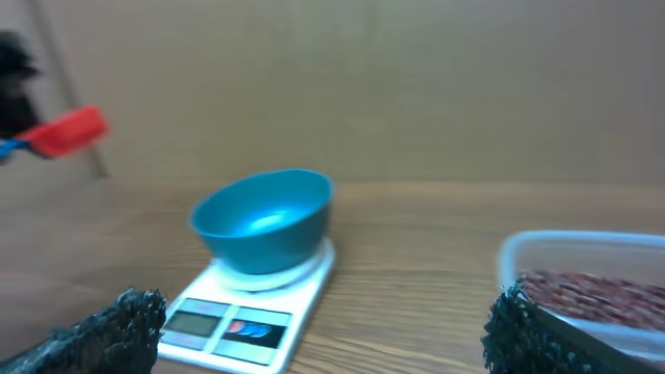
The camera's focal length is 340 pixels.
Across and up/down, how far is the scale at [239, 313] from where the TCP is pointing in cm? Just the number. Count right and up as positive. -9.4, -19.1
Sideways distance, fingertips to the bowl at [260, 221] in cm? Just the number. Use signs: + is right. -9.8
teleop check: sideways distance from claw to the orange-red scoop in cm? Just the number. Count right as positive. -23.6
